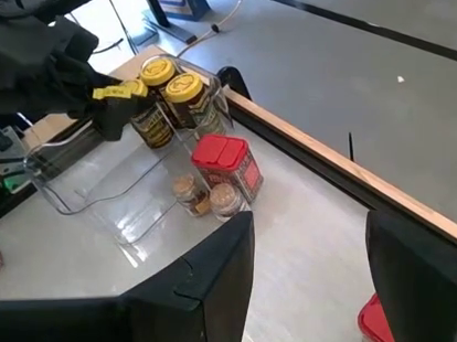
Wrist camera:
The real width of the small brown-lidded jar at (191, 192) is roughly 4 centimetres.
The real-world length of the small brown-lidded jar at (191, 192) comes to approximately 6 centimetres.
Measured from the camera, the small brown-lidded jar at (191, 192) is 45 centimetres away.
